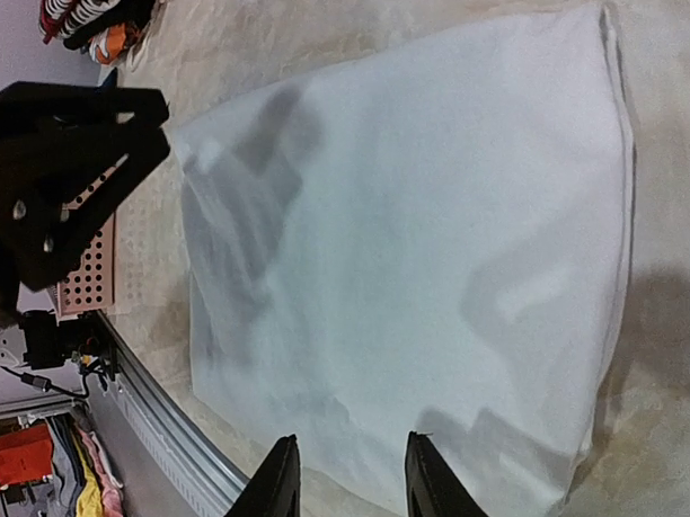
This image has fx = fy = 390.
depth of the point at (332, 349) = 18.1 centimetres
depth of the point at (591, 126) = 10.7 centimetres
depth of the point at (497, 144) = 13.1 centimetres
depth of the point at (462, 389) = 13.7 centimetres
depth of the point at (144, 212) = 37.9 centimetres
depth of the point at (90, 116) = 13.3 centimetres
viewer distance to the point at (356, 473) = 16.6 centimetres
